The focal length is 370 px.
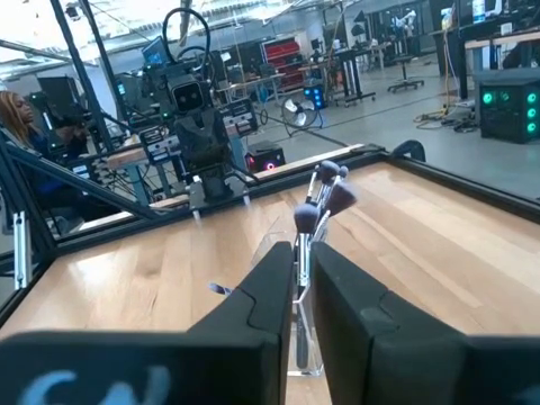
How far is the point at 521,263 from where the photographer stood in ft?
1.28

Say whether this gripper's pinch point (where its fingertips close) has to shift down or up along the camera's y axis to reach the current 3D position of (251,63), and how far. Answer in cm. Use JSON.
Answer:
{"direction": "up", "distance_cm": 172.4}

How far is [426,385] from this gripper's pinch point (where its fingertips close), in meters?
0.06

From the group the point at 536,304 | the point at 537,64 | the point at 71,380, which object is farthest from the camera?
the point at 537,64

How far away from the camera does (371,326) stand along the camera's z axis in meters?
0.06

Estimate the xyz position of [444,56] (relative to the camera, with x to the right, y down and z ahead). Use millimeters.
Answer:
(2079, -1731, 4363)

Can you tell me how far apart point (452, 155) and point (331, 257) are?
133.93 inches

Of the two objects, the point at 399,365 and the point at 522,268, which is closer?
the point at 399,365

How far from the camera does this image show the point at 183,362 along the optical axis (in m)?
0.04

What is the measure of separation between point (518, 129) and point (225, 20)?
3310 mm

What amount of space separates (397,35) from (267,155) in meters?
3.05

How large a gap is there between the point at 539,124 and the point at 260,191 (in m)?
3.42

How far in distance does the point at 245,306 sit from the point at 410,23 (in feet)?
18.32

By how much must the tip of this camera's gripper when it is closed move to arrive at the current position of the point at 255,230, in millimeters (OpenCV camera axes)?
(-35, 31, 552)

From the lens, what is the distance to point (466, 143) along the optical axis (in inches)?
130.37

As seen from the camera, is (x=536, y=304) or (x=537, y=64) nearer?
(x=536, y=304)

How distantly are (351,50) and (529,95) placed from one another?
2297 mm

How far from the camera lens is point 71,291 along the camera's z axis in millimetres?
615

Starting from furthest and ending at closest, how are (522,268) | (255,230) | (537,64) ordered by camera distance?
(537,64) > (255,230) > (522,268)

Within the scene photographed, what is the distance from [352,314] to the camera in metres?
0.07

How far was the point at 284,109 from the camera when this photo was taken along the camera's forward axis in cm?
462.5

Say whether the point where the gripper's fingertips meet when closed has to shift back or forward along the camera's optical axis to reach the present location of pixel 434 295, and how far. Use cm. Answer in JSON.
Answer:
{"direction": "forward", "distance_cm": 27.0}

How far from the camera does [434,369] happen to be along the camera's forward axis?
0.144 ft

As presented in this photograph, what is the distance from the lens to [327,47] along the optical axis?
4.76m

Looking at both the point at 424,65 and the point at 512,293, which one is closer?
the point at 512,293

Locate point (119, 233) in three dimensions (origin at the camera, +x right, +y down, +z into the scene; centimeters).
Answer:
(-33.2, 6.8, 80.9)

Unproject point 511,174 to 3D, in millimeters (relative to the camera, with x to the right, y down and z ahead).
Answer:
(1673, -191, 2543)
